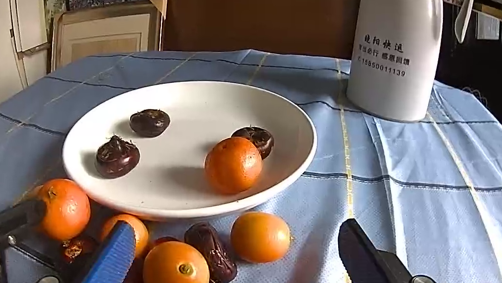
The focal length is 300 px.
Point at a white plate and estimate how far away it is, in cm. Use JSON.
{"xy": [167, 186], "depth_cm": 25.4}
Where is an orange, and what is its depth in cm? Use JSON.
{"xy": [234, 162], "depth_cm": 22.9}
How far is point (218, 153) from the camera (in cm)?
23.5
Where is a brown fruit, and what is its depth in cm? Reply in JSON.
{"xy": [200, 236], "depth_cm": 17.2}
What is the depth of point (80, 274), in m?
0.08
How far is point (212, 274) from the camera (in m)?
0.16
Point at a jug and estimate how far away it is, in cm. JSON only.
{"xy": [397, 41], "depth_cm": 33.9}
